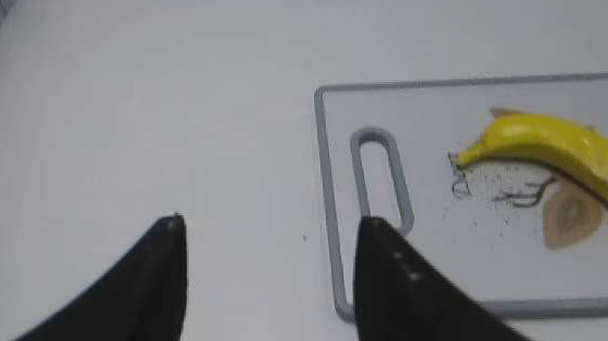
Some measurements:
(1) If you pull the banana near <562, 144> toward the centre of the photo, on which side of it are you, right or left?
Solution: left
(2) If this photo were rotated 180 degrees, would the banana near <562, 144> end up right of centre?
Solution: no
